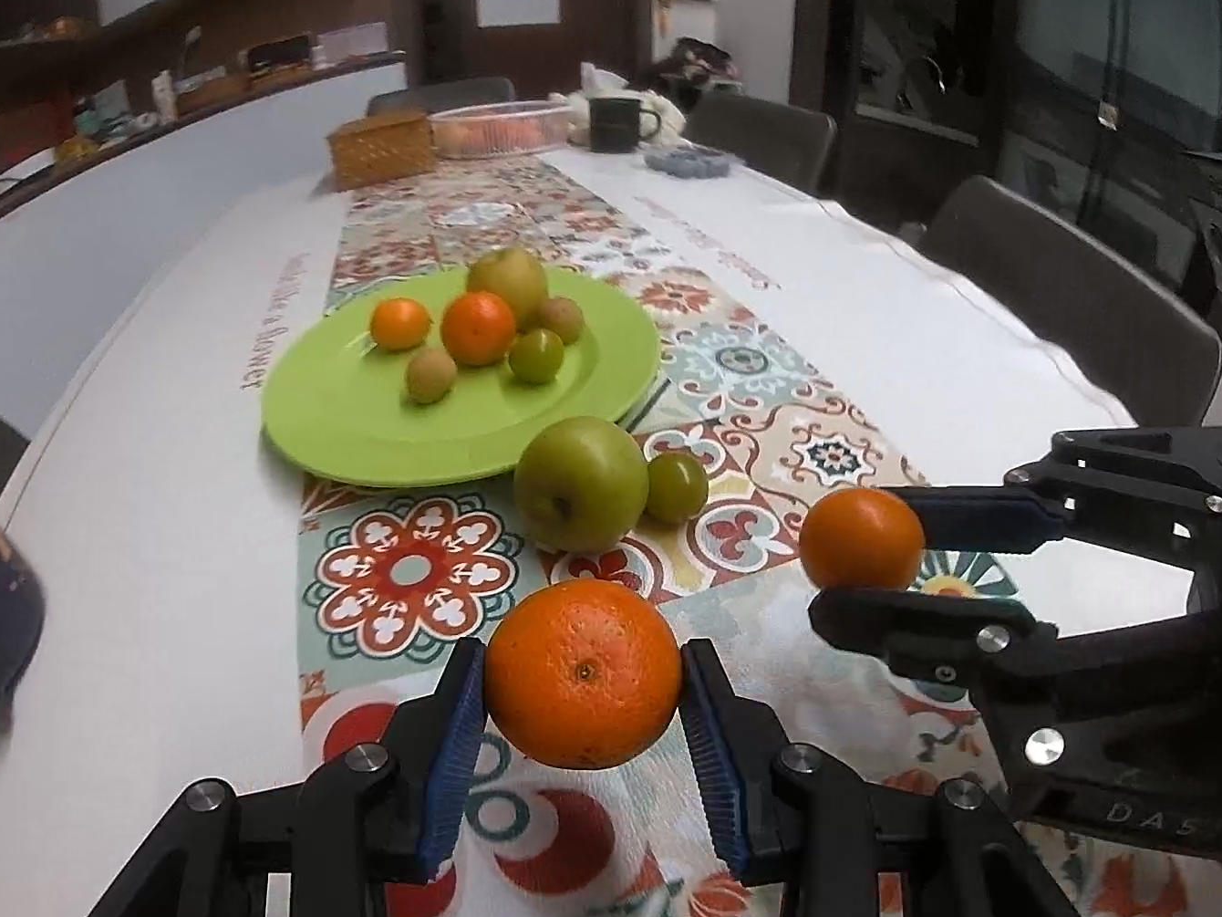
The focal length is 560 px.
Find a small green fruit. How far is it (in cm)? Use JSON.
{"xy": [675, 484], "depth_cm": 20.9}
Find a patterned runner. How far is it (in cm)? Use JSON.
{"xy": [406, 576], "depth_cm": 20.9}
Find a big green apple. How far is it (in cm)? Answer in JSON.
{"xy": [579, 482], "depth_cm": 18.6}
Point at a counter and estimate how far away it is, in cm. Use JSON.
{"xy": [132, 529], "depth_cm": 22.9}
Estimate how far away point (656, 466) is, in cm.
21.4
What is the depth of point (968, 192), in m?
0.429
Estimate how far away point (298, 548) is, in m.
0.219
